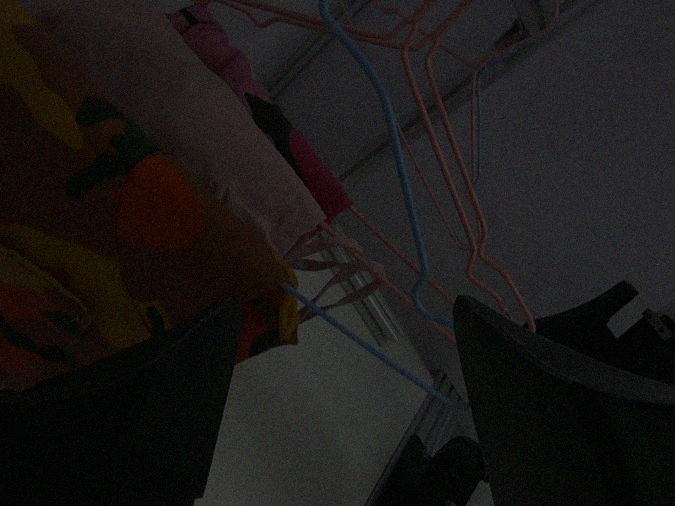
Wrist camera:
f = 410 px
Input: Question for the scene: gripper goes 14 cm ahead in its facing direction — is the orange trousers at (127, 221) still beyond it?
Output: No
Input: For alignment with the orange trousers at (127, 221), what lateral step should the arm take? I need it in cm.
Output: 12.5 cm left, approximately.
